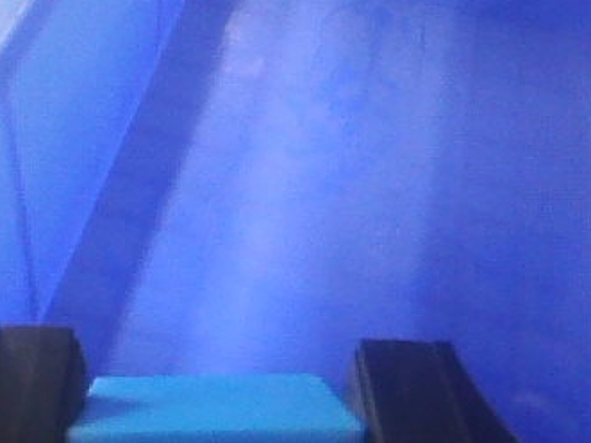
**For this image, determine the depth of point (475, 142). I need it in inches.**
20.9 inches

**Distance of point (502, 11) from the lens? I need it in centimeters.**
60.2 centimeters

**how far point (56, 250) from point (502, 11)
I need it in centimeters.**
35.6 centimeters

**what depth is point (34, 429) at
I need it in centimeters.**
9.2 centimeters

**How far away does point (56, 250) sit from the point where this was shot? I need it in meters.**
0.394 meters

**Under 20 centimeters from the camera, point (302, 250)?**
No

